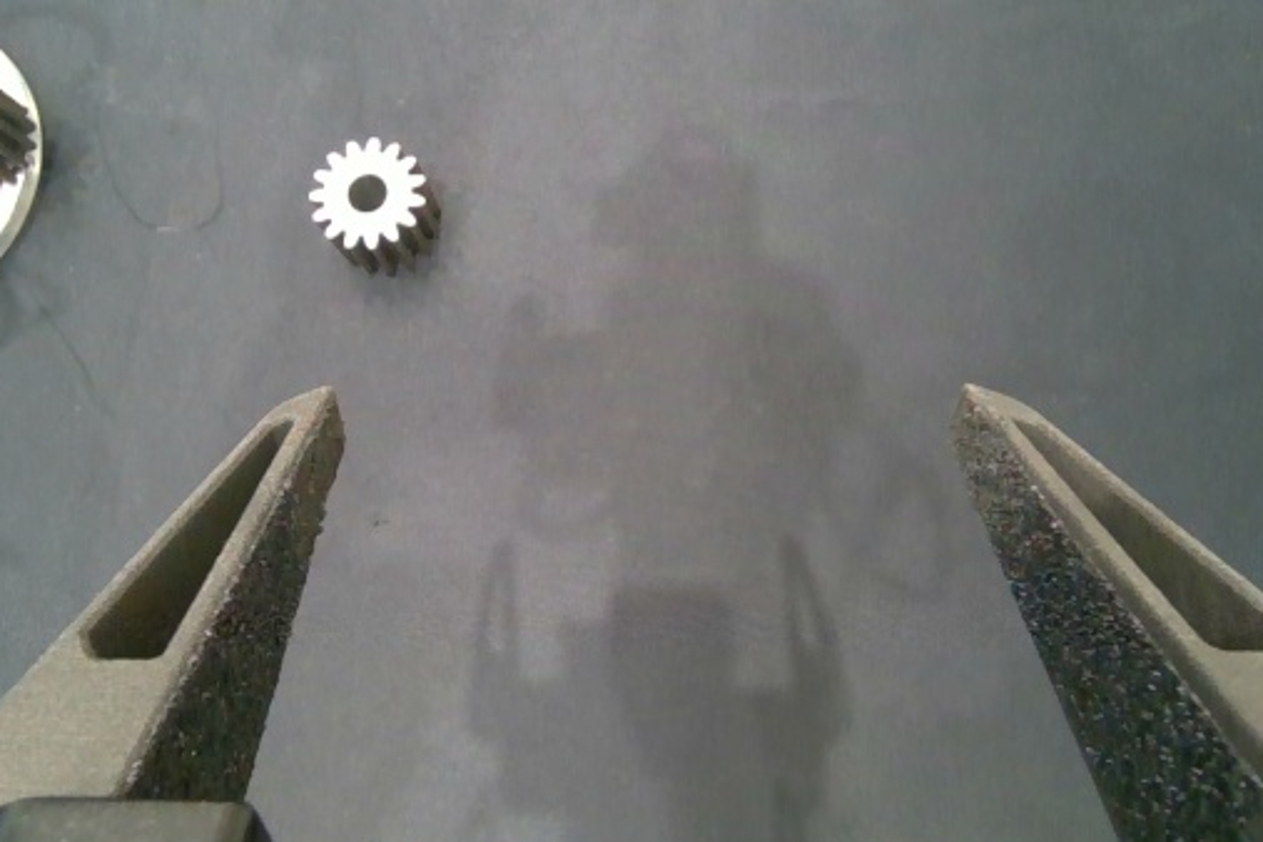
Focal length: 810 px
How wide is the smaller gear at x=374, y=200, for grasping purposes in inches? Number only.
1.9
